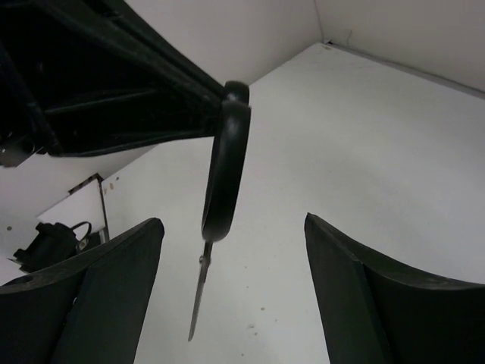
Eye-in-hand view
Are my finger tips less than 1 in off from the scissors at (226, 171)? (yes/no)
No
